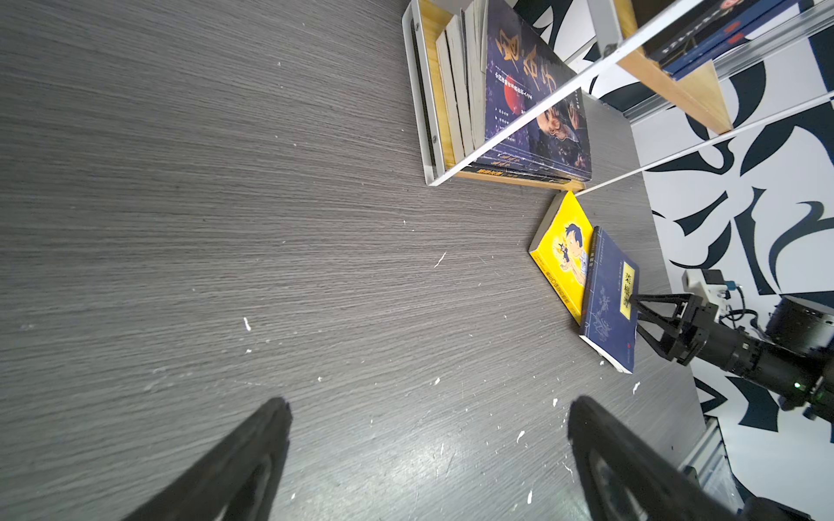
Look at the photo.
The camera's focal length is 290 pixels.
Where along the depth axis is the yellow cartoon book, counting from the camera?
I'd estimate 43.4 centimetres.
